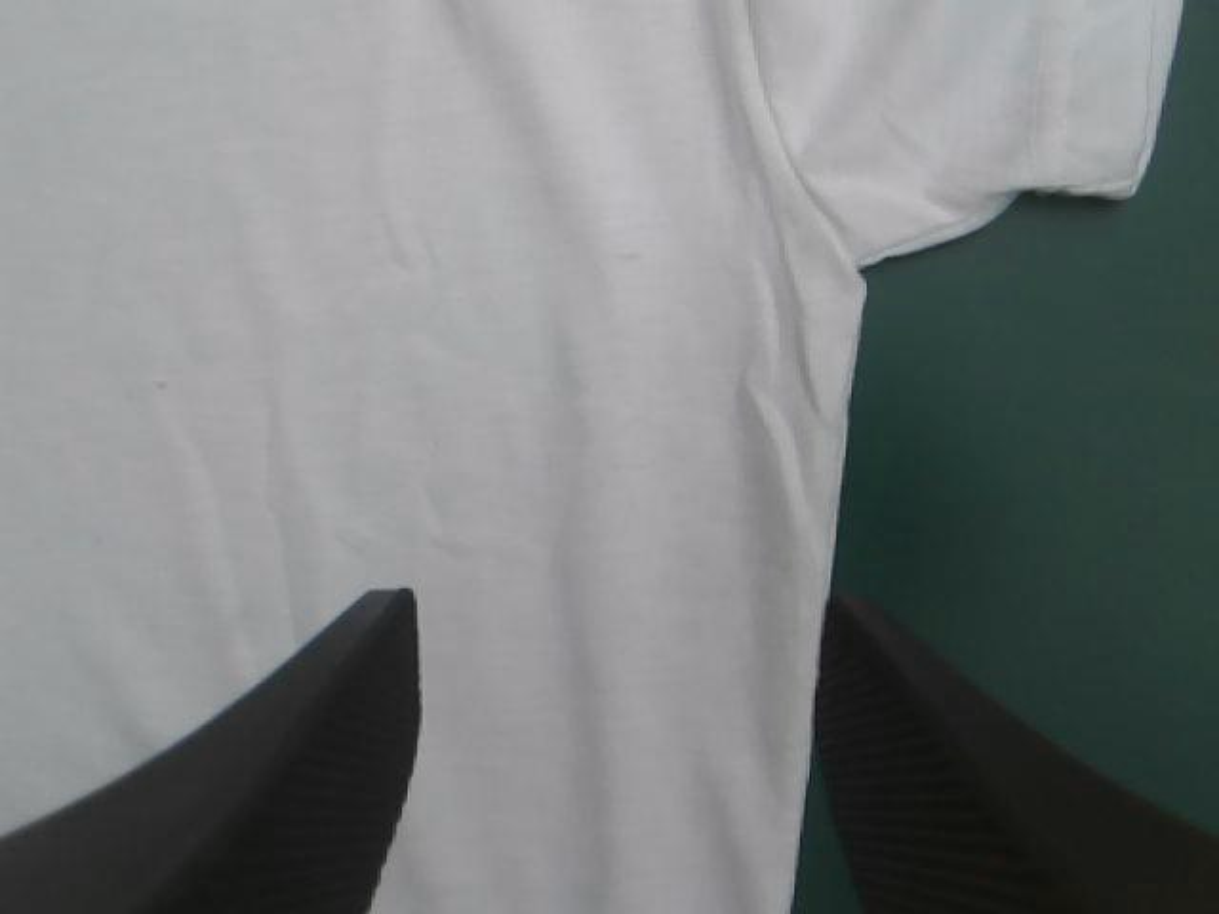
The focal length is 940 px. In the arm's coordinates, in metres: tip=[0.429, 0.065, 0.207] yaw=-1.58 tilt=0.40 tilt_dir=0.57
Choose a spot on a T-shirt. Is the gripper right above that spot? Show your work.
T-shirt: at (459, 303)
Spot straight below the gripper: (719, 524)
Gap right in the picture ≈ -0.072 m
Gap up in the picture ≈ 0.057 m
Picture right, in the arm's axes = (cos(yaw), sin(yaw)) = (cos(-1.58), sin(-1.58)) = (-0.009, -1.000)
Picture up, in the arm's axes = (-sin(yaw), cos(yaw)) = (1.000, -0.009)
Move = gap right × picture right + gap up × picture up = -0.072 × (-0.009, -1.000) + 0.057 × (1.000, -0.009) = (0.058, 0.071) m
New position = tip + move = (0.429, 0.065) + (0.058, 0.071) = (0.487, 0.136) m
Distance to move = √(0.058² + 0.071²) = 0.092 m
Lined up (within 0.02 m)? 0.092 ≥ 0.02, so no
